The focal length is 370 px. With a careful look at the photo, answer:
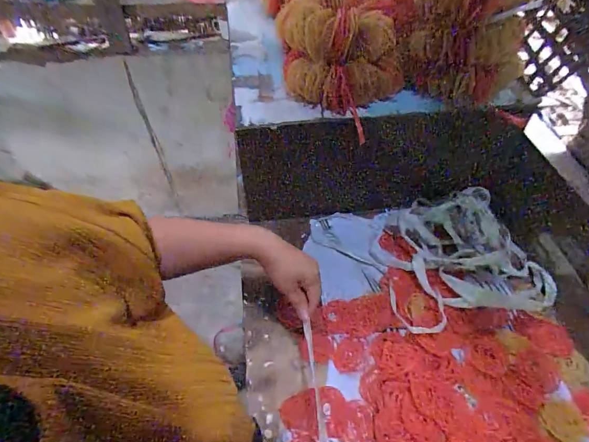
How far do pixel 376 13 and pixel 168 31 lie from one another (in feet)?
2.78

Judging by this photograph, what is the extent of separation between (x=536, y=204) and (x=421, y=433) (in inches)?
18.01

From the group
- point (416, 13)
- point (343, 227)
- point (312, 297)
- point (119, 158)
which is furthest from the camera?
point (119, 158)

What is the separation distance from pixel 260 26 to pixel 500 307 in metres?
0.74

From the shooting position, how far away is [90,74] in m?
1.24

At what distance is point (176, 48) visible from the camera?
1209 mm

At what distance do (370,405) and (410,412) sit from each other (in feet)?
0.18

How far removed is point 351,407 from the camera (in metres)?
0.54

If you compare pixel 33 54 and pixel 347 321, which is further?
pixel 33 54

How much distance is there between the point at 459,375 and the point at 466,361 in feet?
0.09

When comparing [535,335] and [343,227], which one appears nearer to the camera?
[535,335]

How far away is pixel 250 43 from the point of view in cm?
76.7

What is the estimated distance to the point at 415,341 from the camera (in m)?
0.59

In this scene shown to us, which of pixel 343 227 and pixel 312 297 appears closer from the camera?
pixel 312 297

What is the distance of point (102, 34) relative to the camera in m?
1.14

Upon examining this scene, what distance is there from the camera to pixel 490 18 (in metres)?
0.52

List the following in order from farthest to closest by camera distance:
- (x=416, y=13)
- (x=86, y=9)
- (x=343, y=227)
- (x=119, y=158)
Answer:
(x=119, y=158) → (x=86, y=9) → (x=343, y=227) → (x=416, y=13)

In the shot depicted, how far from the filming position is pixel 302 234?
2.432ft

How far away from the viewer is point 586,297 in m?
0.62

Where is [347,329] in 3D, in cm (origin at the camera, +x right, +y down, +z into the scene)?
(8.9, 18.3, 61.8)

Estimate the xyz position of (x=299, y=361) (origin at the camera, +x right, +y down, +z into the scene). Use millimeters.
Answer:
(8, 223, 587)

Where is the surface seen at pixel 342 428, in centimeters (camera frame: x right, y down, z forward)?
(6.8, 29.7, 52.4)

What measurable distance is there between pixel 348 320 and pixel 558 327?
0.36m
